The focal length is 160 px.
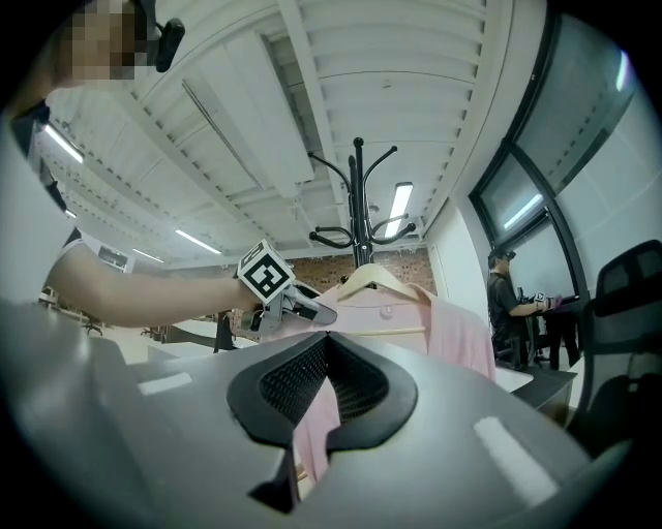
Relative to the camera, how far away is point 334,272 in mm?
3216

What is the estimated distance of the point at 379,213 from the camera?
2.67m

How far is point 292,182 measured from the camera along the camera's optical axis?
159.4cm

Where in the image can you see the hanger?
(379, 278)

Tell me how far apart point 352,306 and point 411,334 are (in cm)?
12.3

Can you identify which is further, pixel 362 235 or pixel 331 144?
pixel 331 144

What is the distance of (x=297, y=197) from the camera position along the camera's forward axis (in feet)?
6.36

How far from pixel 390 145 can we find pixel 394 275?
2.27 meters

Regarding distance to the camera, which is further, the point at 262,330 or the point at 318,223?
the point at 318,223

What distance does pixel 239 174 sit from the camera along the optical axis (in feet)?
5.82

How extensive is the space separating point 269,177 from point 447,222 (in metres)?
2.58

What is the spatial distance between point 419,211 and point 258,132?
8.941 feet

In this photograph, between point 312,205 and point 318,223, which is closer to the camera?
point 312,205

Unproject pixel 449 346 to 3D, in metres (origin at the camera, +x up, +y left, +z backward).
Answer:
(-0.154, -0.209, -0.219)

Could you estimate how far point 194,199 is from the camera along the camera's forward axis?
2.04 m

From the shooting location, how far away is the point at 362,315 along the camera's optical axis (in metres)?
0.29

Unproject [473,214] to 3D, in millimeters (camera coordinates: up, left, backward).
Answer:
(627, -1923, -1661)

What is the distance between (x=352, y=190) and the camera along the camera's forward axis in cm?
45.4
